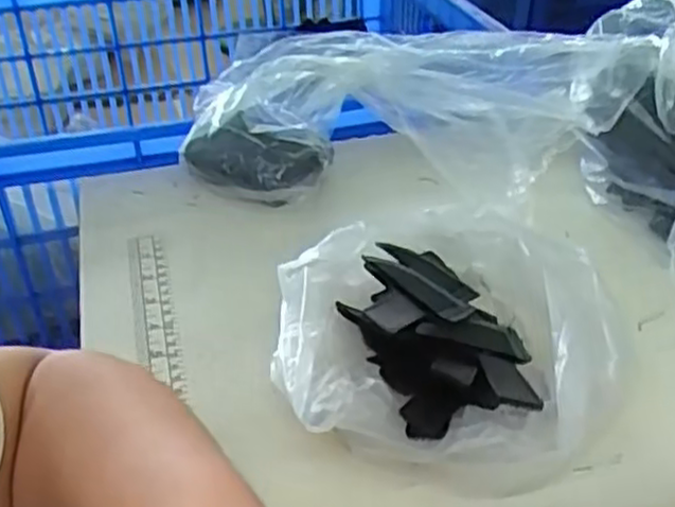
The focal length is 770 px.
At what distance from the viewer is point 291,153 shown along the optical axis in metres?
0.549

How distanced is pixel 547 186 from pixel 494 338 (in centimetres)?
22.4

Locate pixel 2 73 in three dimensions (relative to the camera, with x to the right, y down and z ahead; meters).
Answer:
(-0.424, -0.227, 0.971)

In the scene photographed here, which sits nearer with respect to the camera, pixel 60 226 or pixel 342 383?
pixel 342 383

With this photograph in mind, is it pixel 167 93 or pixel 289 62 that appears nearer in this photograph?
pixel 289 62

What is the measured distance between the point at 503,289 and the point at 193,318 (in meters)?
0.190

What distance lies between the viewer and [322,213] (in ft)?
1.785

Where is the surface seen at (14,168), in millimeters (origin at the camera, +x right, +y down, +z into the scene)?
(-253, -67, 601)

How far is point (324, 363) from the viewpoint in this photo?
1.296ft

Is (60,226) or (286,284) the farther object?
(60,226)

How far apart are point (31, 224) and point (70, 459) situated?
426mm

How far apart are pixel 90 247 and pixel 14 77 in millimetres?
551

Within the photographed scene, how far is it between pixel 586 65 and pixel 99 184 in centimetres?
38.2

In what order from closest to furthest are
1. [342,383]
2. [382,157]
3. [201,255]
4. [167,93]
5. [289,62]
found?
1. [342,383]
2. [201,255]
3. [289,62]
4. [382,157]
5. [167,93]

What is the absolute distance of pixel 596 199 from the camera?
573 mm

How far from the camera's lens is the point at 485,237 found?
1.497 ft

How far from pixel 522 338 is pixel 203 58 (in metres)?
0.711

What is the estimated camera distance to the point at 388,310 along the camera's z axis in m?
0.381

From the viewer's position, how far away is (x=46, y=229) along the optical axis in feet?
2.129

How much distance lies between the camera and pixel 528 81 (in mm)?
555

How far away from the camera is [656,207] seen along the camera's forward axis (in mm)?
538

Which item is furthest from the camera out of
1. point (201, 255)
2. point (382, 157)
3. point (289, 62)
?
point (382, 157)

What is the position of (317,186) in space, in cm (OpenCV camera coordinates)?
(-1.4, -4.7, 53.8)
